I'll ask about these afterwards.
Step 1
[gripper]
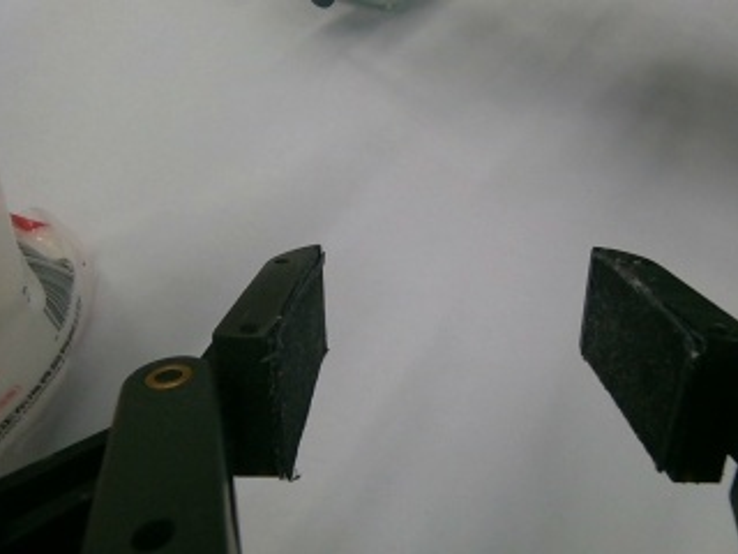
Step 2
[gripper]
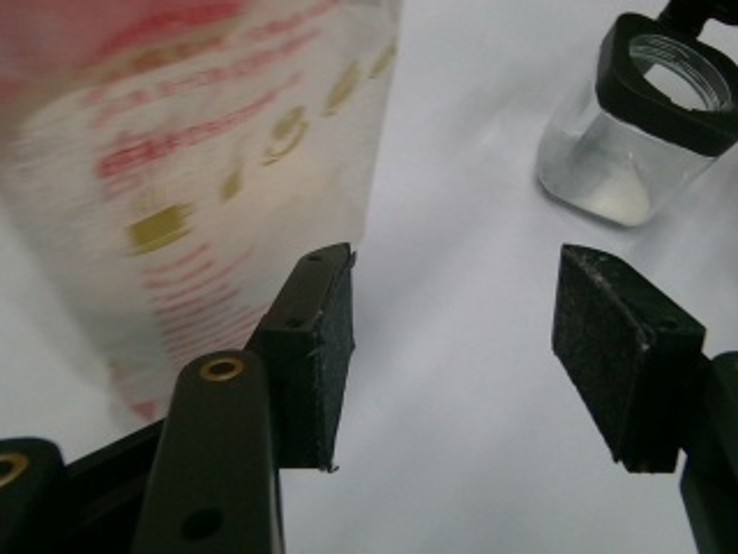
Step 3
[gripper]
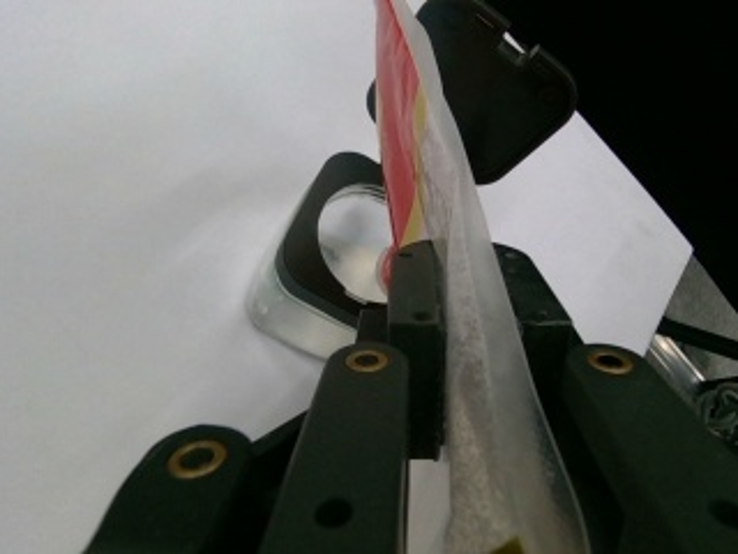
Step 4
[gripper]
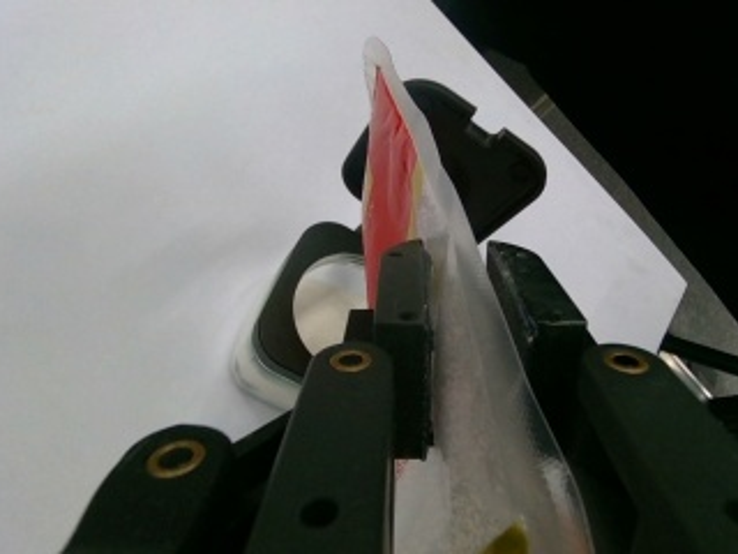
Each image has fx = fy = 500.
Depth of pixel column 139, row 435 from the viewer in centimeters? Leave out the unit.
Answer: 25.1
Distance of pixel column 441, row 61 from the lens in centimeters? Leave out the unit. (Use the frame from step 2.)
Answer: 33.1
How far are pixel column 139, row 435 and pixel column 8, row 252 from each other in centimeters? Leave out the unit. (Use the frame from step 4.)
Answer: 11.0
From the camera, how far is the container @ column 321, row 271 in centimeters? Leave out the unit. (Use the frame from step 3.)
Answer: 20.7
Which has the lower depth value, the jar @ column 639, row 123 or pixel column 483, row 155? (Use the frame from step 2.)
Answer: jar @ column 639, row 123
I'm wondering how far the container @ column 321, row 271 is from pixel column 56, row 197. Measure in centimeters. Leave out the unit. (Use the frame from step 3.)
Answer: 14.5
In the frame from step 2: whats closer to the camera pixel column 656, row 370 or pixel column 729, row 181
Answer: pixel column 656, row 370
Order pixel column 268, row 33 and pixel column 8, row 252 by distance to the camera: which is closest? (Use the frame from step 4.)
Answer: pixel column 8, row 252
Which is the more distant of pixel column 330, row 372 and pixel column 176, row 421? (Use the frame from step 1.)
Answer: pixel column 330, row 372
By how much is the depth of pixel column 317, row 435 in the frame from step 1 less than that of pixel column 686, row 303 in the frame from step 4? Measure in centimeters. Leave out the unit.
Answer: 122.1
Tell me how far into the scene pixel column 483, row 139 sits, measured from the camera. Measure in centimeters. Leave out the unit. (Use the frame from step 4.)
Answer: 18.9
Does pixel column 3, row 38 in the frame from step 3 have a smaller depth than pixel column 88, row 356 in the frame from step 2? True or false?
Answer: false
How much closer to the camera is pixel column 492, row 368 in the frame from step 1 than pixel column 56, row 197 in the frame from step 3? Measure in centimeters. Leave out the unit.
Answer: 5.1
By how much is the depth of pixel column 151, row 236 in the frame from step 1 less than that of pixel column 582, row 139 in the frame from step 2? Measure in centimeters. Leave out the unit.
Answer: 3.9
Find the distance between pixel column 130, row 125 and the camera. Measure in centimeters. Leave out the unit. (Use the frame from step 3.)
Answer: 28.0
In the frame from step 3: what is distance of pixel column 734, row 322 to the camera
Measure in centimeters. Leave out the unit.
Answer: 136.5
